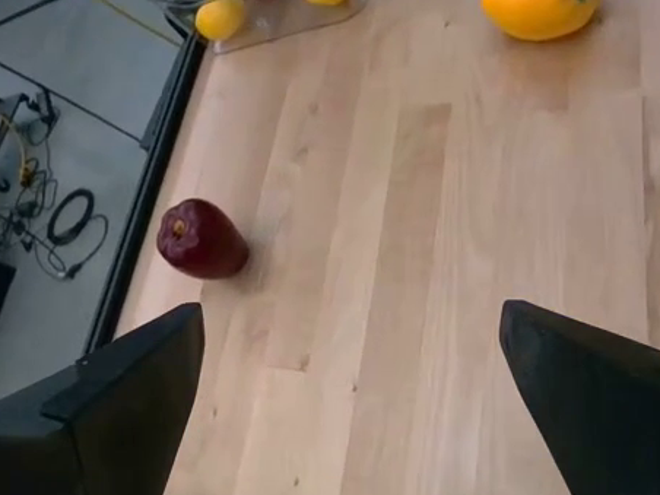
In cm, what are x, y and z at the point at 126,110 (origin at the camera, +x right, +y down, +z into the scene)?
(-100.3, -67.5, 226.6)

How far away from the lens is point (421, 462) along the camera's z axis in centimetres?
32.9

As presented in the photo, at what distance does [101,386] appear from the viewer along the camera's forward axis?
0.214 ft

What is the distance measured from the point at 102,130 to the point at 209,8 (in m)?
2.008

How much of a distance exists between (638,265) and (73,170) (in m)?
2.514

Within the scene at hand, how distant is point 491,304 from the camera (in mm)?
347

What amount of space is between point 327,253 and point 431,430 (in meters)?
0.170

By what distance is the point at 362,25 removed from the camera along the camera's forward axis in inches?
20.21

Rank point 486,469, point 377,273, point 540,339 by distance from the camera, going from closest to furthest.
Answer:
point 540,339 → point 486,469 → point 377,273

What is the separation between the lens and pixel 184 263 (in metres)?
0.415

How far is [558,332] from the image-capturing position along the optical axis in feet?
0.287

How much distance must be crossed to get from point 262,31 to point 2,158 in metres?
2.835

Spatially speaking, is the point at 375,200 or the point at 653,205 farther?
the point at 375,200

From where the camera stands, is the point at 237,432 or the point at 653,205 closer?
the point at 653,205

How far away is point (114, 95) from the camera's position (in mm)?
2365

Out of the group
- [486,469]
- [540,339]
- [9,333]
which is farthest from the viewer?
[9,333]

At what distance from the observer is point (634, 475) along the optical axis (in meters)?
0.071

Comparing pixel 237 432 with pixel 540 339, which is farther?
pixel 237 432

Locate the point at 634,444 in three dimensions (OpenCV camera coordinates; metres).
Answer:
(0.045, 0.029, 0.071)

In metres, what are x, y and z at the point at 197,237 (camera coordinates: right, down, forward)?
(-0.116, -0.009, 0.407)

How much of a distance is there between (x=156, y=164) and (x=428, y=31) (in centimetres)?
34.3

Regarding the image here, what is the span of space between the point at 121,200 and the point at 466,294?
77.26 inches

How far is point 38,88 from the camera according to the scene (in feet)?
8.864
